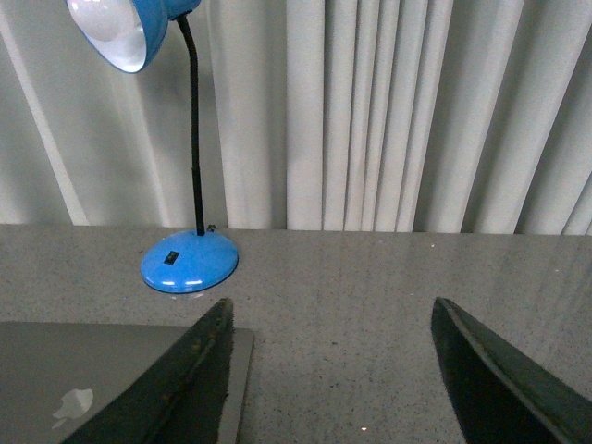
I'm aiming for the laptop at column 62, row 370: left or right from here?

left

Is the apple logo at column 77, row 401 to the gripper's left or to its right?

left

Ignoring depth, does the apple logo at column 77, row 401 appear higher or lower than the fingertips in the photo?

lower

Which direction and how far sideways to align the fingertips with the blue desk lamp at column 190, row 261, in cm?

15.4 centimetres to the left

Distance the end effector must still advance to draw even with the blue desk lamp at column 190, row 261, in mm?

335 millimetres

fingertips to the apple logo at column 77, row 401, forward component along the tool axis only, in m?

0.136 metres

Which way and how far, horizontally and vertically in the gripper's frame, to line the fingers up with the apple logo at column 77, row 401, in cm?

21.3 centimetres to the left, 24.2 centimetres down

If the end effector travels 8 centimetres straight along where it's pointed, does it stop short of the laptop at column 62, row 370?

yes

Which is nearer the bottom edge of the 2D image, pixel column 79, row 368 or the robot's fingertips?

pixel column 79, row 368

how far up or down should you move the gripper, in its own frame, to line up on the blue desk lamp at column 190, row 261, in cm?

22.3 centimetres down

